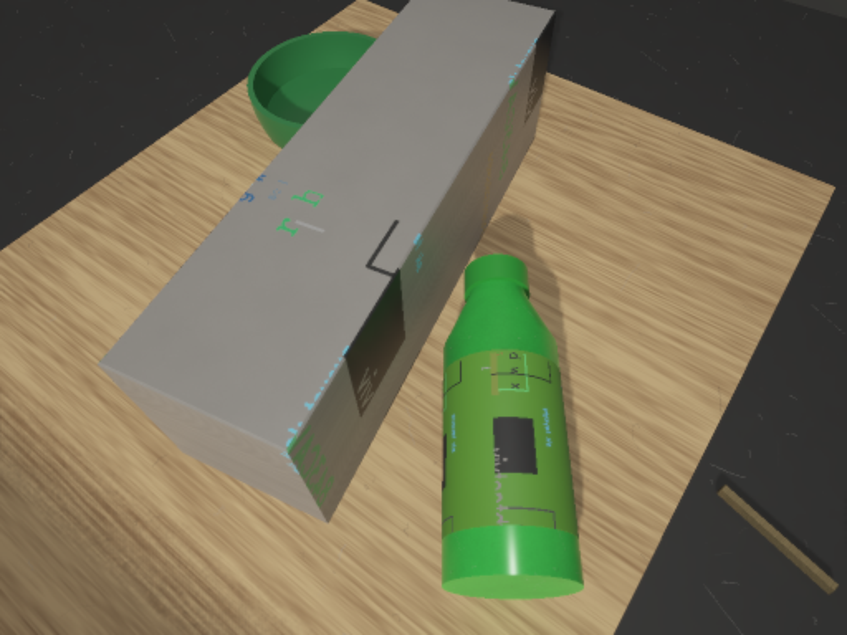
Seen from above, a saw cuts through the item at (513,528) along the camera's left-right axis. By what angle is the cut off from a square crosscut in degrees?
approximately 3°
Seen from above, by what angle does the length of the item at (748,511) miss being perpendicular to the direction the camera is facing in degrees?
approximately 50°
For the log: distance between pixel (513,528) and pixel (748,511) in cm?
approximately 11.1 centimetres
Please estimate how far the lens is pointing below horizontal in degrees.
approximately 57°
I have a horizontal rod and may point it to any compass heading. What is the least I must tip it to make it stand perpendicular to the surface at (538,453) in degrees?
approximately 67°
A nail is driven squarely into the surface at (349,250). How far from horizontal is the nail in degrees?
approximately 90°
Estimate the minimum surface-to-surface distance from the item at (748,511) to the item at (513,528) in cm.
approximately 6.7 centimetres
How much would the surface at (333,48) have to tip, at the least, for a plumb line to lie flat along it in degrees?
approximately 5°
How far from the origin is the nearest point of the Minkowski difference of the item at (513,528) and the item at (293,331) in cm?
approximately 0.7 centimetres
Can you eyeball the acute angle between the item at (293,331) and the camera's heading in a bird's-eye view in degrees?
approximately 26°
